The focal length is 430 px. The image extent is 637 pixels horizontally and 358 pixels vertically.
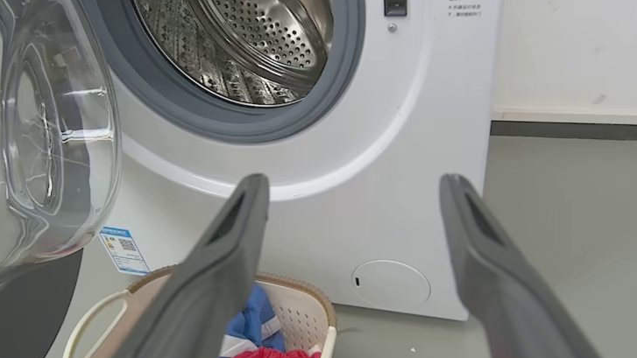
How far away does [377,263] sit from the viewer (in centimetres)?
61.1

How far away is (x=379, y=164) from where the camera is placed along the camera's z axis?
1.657 feet

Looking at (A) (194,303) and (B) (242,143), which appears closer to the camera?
(A) (194,303)

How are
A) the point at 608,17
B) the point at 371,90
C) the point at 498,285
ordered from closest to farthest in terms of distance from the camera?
the point at 498,285
the point at 371,90
the point at 608,17

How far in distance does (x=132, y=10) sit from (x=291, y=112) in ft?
0.856

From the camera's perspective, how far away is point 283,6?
2.745 ft

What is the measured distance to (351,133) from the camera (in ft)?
1.681

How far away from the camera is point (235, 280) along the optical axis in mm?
89

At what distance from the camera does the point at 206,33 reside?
877 millimetres

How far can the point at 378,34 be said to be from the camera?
0.435 meters

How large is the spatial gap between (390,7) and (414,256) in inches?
12.88

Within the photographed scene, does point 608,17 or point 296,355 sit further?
point 608,17

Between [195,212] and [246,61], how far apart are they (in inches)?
16.00

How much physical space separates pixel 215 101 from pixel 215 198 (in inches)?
5.34

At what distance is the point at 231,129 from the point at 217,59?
36.4 centimetres

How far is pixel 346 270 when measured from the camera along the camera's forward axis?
0.634 meters

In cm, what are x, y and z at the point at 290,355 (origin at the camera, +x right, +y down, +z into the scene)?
(-3.7, 23.1, 57.6)

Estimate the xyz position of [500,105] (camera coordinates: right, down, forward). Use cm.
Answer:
(44.7, -18.2, 103.0)

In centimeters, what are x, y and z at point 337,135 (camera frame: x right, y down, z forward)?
(2.3, -5.4, 52.0)

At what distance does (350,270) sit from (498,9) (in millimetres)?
403

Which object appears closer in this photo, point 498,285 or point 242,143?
point 498,285

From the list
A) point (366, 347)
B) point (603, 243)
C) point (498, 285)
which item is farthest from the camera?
point (603, 243)

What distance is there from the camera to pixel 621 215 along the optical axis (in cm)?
80.5
